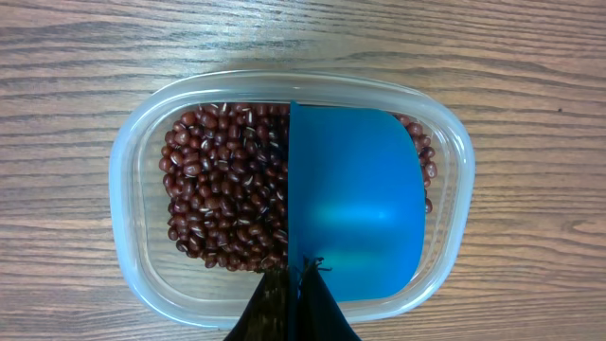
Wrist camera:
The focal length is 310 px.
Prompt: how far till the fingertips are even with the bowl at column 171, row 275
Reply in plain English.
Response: 9.4cm in the pointing direction.

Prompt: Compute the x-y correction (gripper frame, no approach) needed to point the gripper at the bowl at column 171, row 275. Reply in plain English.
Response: The gripper should go 9.2cm left and 8.8cm down.

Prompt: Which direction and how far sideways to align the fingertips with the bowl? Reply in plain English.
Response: It comes to 9.2cm left.

